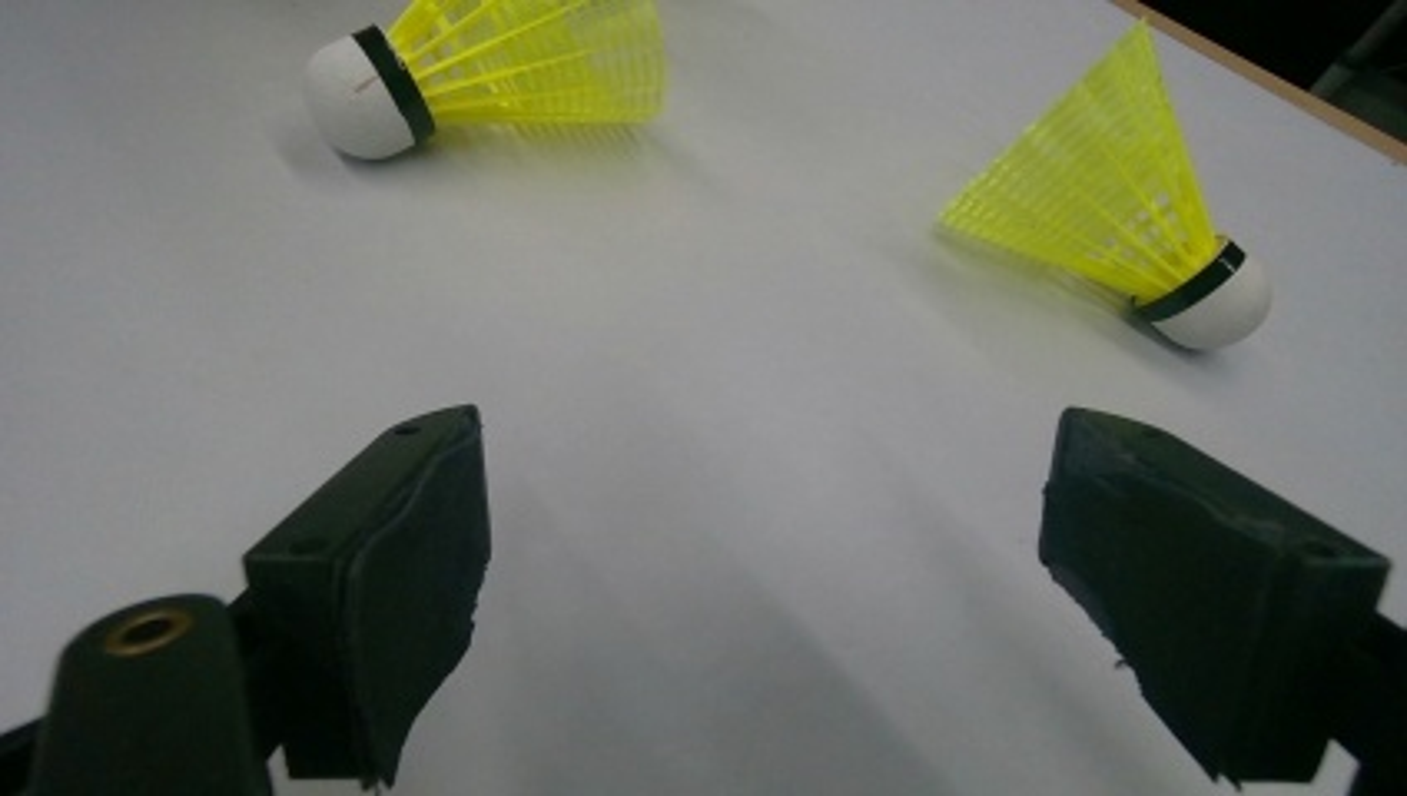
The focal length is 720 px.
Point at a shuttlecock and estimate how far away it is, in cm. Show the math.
Location: (482, 61)
Opposite edges: (306, 93), (660, 41)
Size in the image = √((660 - 306)² + (93 - 41)²) = 358 px
True size ≈ 8.5 cm
Depth = focal length × true size / size in the image = 720 × 8.5 / 358 = 17.1 cm
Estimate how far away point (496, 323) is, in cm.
15.6
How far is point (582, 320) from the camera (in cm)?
16.1
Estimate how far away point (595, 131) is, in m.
0.205
